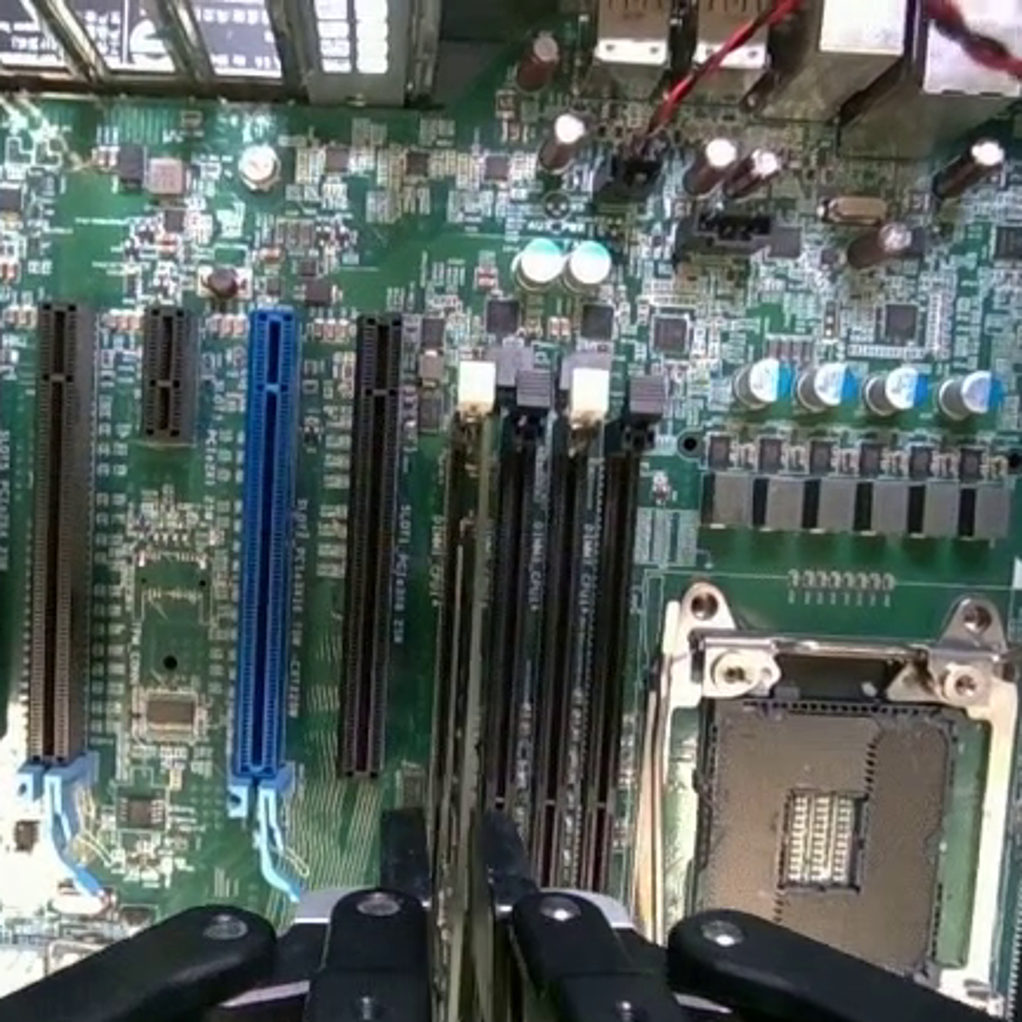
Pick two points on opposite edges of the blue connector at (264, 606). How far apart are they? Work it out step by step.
Physical size ≈ 9.1 cm
Edge pixels: (257, 785), (276, 308)
Apparent size = √((276 − 257)² + (785 − 308)²) = 477 px
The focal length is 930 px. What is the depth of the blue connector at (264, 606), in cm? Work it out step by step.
Depth = focal length × physical size ÷ apparent size = 930 × 9.1 ÷ 477 = 17.7 cm
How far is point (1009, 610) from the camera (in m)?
0.19
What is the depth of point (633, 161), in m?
0.16
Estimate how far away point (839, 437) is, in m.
0.18
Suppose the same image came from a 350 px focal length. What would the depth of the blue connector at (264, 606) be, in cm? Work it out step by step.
Depth = focal length × physical size ÷ apparent size = 350 × 9.1 ÷ 477 = 6.7 cm
